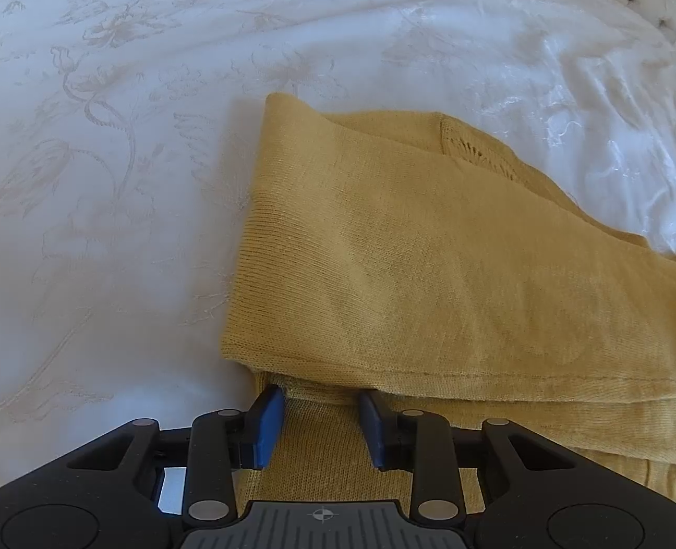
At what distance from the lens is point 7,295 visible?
0.124 meters

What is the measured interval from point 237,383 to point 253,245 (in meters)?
0.051

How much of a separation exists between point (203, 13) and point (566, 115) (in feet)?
1.047

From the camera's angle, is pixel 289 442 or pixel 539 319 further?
pixel 539 319

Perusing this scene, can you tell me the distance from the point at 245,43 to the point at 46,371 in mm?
239

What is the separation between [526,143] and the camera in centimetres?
23.8

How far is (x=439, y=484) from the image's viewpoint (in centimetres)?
6.6

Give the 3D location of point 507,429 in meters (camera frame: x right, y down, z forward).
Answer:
(0.045, 0.040, 0.089)

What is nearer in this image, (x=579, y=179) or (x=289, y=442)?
(x=289, y=442)

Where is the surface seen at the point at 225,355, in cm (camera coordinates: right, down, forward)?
(-3.8, 2.7, 12.5)

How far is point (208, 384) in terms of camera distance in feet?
0.435

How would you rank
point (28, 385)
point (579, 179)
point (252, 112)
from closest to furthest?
point (28, 385)
point (252, 112)
point (579, 179)

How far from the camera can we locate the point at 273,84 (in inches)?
8.50

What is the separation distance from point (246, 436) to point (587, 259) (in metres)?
0.199

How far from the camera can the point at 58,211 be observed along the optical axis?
0.146 m

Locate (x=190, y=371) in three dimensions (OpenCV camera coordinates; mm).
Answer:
(-54, 35, 133)

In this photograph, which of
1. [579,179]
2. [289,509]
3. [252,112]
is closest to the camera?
[289,509]

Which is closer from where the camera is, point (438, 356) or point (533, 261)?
point (438, 356)

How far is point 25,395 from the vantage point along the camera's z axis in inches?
4.32

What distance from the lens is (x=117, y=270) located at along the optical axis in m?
0.142

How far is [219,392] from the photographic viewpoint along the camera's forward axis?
0.132m

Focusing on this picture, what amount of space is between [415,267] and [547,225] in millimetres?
95

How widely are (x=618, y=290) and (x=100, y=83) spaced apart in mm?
345
